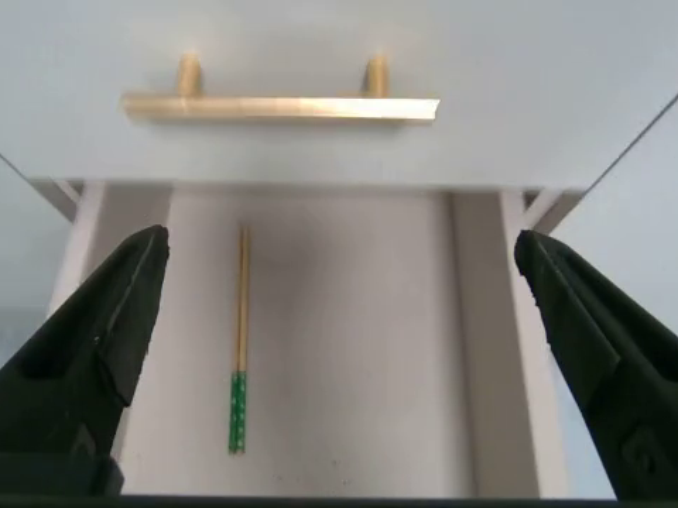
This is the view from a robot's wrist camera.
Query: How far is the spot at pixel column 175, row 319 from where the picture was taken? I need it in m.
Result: The depth is 0.450 m.
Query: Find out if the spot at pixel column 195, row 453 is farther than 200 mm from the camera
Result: Yes
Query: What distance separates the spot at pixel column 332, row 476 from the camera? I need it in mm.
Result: It's about 405 mm away.
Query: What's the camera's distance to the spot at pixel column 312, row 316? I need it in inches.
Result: Around 18.2 in.
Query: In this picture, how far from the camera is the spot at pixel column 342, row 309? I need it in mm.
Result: I'd say 466 mm.
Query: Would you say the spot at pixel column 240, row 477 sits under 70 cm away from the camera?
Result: Yes
